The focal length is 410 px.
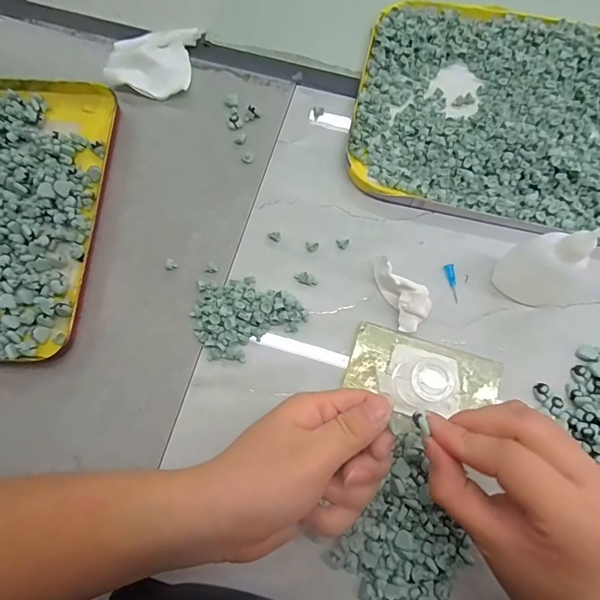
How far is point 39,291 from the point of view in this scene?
0.314 meters

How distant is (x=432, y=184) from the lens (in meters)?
0.334

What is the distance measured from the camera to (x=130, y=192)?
345mm

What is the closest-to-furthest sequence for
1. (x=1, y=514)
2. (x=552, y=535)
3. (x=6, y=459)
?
1. (x=552, y=535)
2. (x=1, y=514)
3. (x=6, y=459)

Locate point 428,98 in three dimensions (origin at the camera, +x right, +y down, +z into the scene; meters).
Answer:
(0.112, -0.175, 0.360)

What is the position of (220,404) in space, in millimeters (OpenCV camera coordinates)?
(-58, 77, 305)

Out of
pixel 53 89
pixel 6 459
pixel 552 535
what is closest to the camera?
pixel 552 535

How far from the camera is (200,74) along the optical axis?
0.376 metres

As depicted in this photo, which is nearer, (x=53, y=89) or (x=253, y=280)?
(x=253, y=280)

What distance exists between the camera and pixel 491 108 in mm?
350

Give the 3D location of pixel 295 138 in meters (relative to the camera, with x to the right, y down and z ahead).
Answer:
(-0.004, -0.140, 0.358)

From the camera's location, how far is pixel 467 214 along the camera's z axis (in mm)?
329

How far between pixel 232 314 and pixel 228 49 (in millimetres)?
260

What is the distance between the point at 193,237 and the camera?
332 mm

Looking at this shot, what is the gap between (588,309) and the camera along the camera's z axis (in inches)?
12.46

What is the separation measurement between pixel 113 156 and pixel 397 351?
11.12 inches

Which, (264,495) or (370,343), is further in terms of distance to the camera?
(370,343)

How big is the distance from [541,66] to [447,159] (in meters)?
0.129

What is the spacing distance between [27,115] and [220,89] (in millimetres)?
165

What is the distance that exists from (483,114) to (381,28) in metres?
0.122

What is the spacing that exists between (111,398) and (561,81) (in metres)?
0.445

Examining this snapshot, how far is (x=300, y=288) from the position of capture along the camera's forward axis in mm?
324

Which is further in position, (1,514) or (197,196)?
(197,196)
